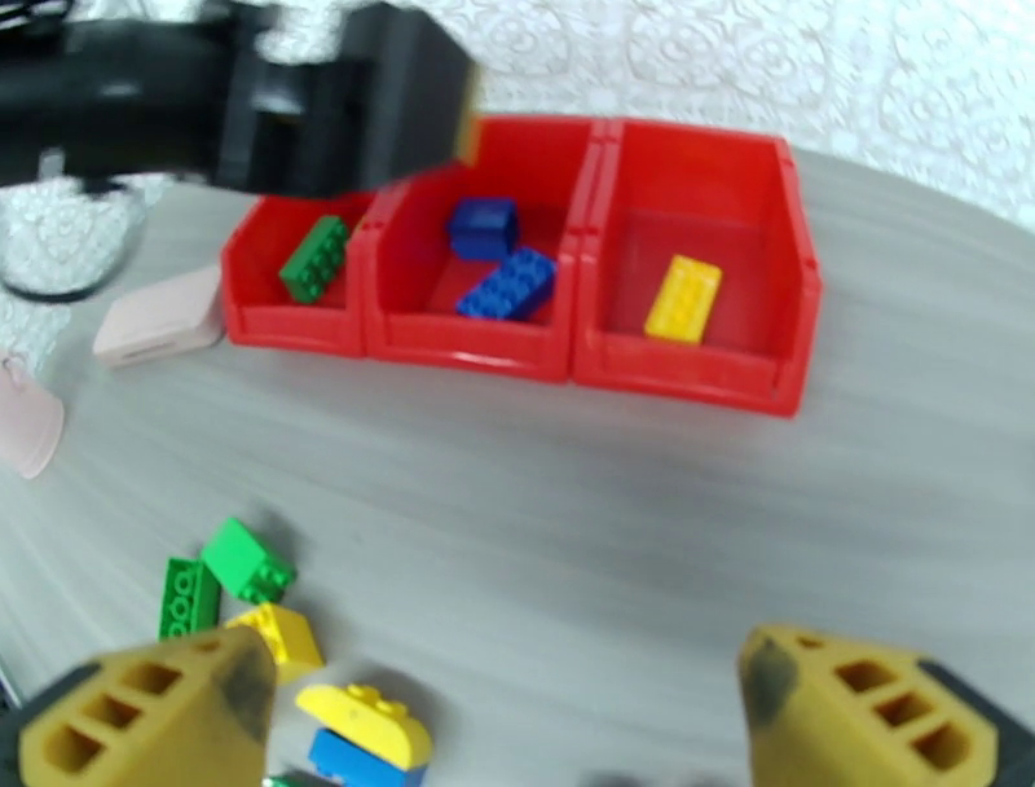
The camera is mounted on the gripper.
If someone at the camera is told to take the leftmost of the two, which do they pick, the blue lego at (483, 225) or the green lego at (317, 260)? -> The green lego.
From which side should air be blown at the yellow lego at (353, 711) to move it away from the photo's middle, right or left? -> Right.
Suppose someone exchanges the positions of the blue lego at (483, 225) and the green lego at (317, 260); where would the green lego at (317, 260) sit relative to the blue lego at (483, 225) in the photo, left or right? -> Right.
Which of the green lego at (317, 260) or the yellow lego at (353, 711) would a wiper moving downward from the image's top border reach sooner? -> The green lego.
Is the claim 'the yellow lego at (353, 711) is nearer the camera than the blue lego at (483, 225)' false? -> No.
